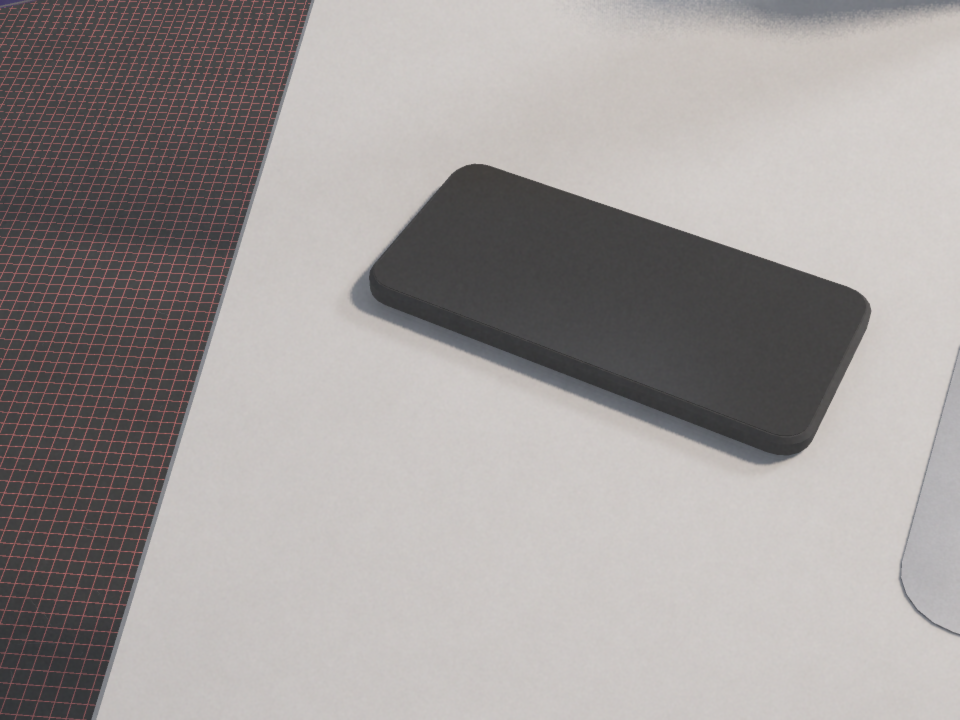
Please tell me the depth of the spot at pixel 550,195 as seen from the camera. A rough figure will do.
Answer:
48 centimetres
At what distance from the camera does the phone near 627,305 appear? A rough figure will do.
Answer:
45 centimetres
Which is closer: the spot at pixel 489,627, the spot at pixel 445,314?
Answer:
The spot at pixel 489,627
What's the camera's distance to the spot at pixel 241,338? A rough figure will do.
Answer:
45 centimetres
What's the distance from my viewpoint to the spot at pixel 795,403? A rough figure will do.
Answer:
42 centimetres
The spot at pixel 482,340 closer than 20 centimetres to the lens?
Answer:
No
